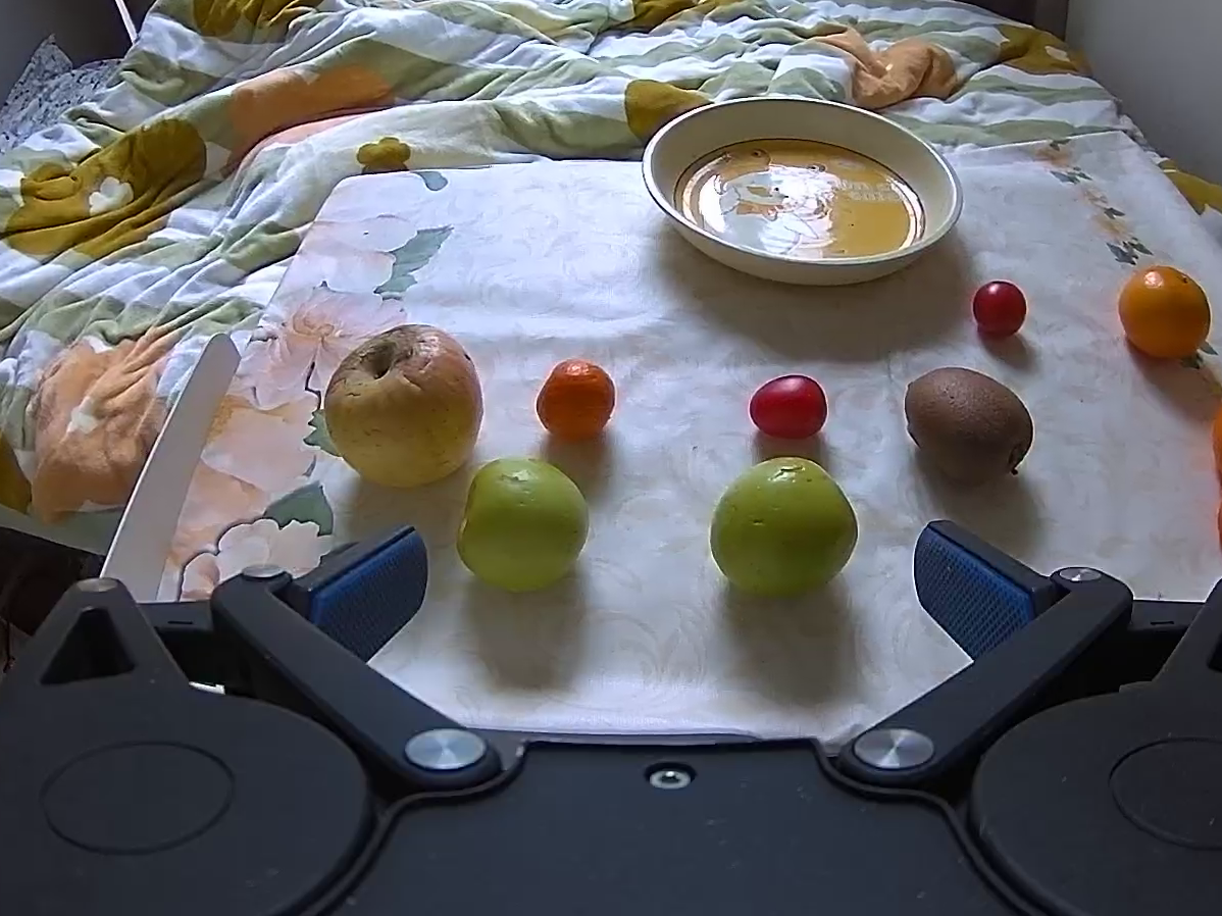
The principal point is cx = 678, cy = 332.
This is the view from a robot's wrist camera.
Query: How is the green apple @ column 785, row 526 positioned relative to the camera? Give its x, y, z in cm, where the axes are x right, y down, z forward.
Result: (4.1, 6.0, 26.4)
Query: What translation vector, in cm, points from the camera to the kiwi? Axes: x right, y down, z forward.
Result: (12.6, 2.7, 30.6)
